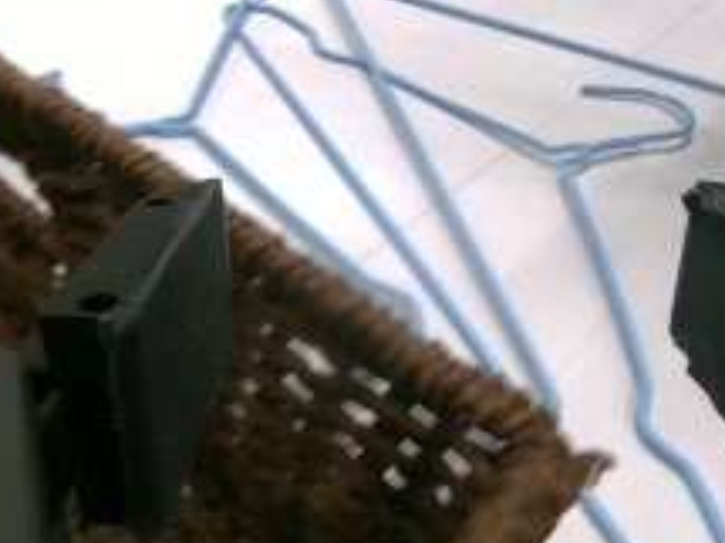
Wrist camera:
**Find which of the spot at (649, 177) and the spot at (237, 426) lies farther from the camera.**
The more distant is the spot at (649, 177).

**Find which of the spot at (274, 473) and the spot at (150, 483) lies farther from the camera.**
The more distant is the spot at (274, 473).

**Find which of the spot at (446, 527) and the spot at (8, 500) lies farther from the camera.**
The more distant is the spot at (446, 527).

